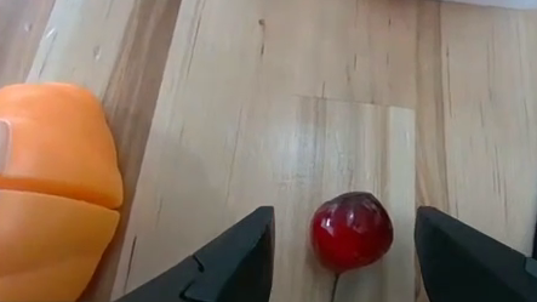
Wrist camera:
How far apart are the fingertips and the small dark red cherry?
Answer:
Approximately 0.5 centimeters
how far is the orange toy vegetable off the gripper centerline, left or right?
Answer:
Left by 7.8 centimeters
